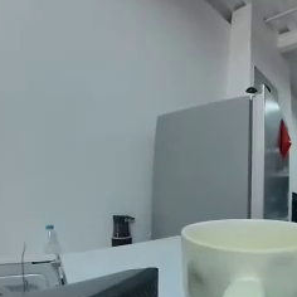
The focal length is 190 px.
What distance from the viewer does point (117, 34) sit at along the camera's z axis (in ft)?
3.444

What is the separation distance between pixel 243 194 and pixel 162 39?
1.074 meters

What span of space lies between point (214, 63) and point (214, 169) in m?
1.087

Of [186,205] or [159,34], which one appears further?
[159,34]

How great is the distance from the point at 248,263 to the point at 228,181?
596mm

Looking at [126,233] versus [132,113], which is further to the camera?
[132,113]

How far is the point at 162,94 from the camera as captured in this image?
113.8 centimetres

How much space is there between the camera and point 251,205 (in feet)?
1.701

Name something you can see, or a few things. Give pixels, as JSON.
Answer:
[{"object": "cup", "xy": [249, 291]}]

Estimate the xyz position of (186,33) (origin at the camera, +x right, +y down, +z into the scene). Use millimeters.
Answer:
(201, -820, 1311)

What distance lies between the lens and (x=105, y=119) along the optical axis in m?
0.964

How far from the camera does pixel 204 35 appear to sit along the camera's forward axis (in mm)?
1406

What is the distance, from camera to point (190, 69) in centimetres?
127.4

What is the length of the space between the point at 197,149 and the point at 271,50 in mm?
1622

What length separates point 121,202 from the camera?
92.5 centimetres

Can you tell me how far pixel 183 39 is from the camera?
1280 millimetres

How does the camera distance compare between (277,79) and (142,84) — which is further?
(277,79)

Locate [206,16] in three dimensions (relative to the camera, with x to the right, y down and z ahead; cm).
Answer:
(37.1, -111.6, 146.4)
